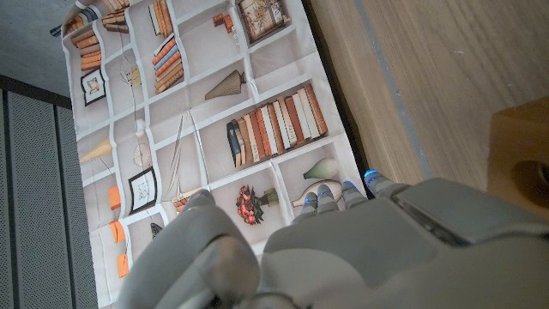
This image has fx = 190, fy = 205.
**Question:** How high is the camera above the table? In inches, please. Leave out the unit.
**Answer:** 5.2

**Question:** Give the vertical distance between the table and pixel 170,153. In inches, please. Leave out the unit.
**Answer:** 20.2

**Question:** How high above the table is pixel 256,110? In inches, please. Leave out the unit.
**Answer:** 8.9

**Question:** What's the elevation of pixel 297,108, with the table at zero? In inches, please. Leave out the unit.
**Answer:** 4.8

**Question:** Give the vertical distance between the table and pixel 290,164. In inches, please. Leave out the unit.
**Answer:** 7.0

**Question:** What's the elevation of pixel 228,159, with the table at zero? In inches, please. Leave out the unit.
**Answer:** 13.3

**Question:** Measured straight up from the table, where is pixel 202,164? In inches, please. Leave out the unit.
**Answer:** 16.4

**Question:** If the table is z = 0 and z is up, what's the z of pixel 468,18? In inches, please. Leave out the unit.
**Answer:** 0.0

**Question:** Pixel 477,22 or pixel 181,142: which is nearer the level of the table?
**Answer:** pixel 477,22

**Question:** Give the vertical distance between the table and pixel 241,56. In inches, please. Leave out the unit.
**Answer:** 9.1

